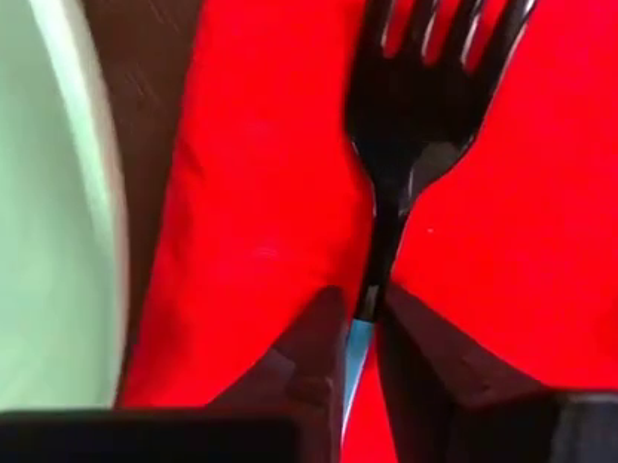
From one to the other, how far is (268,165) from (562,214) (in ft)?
0.184

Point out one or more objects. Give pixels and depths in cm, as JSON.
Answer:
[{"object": "fork", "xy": [422, 86], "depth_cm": 8.2}]

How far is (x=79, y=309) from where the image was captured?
109mm

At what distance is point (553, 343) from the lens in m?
0.100

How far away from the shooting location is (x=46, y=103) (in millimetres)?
89

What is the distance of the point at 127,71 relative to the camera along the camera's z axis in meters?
0.092

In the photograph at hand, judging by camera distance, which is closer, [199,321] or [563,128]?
[563,128]

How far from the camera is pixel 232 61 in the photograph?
0.279ft

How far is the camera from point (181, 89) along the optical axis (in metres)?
0.091

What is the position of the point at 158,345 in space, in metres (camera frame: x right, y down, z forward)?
(-0.035, 0.027, 0.114)

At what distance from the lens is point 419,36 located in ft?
0.258

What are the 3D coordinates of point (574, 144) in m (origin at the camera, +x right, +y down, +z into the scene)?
(0.047, -0.015, 0.084)

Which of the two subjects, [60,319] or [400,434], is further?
[60,319]

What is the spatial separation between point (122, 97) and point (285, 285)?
51mm

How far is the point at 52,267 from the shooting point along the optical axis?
0.345 ft

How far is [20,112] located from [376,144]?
6.7cm

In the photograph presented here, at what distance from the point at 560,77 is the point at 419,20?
0.084ft
